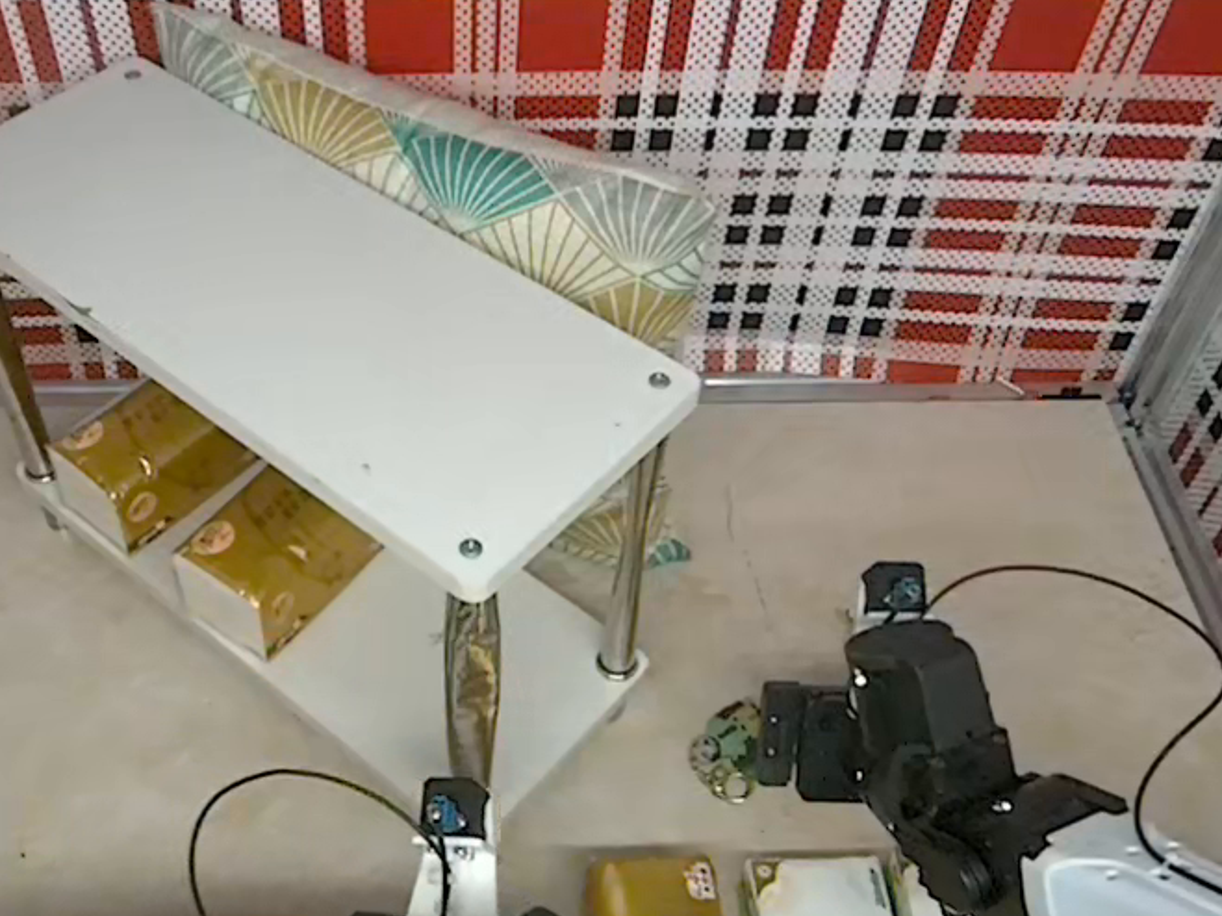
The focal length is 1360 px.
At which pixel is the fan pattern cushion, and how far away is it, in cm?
(636, 258), 81.1 cm
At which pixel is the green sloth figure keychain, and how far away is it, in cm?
(727, 755), 98.6 cm
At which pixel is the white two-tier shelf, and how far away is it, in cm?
(379, 473), 71.9 cm
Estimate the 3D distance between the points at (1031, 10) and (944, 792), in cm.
62.6
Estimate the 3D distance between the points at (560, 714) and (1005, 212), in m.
0.598
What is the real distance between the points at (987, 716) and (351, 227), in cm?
48.4
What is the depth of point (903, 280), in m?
1.215
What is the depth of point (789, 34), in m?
1.020
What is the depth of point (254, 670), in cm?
97.3
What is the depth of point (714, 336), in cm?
127.1
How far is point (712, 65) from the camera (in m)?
1.045
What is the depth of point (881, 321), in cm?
124.2
